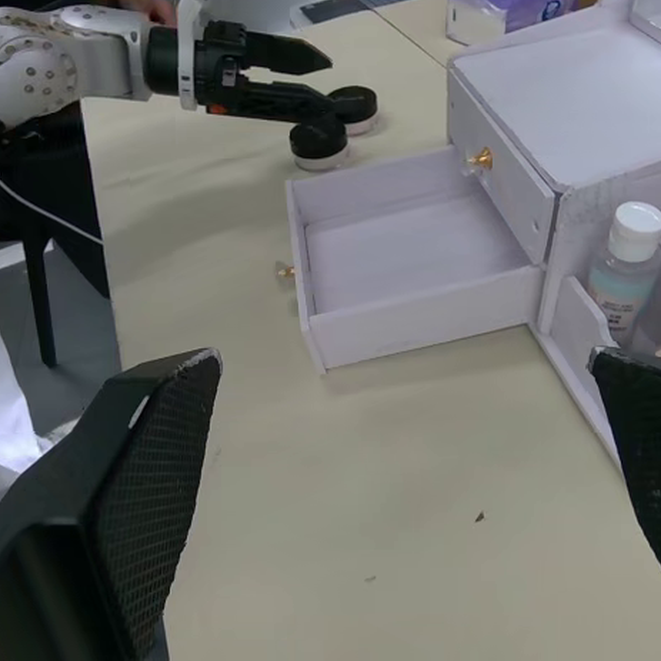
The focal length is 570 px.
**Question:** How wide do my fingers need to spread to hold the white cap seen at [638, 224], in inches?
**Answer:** 0.8 inches

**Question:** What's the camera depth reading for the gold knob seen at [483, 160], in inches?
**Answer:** 13.3 inches

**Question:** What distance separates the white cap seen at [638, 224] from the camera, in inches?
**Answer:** 10.0 inches

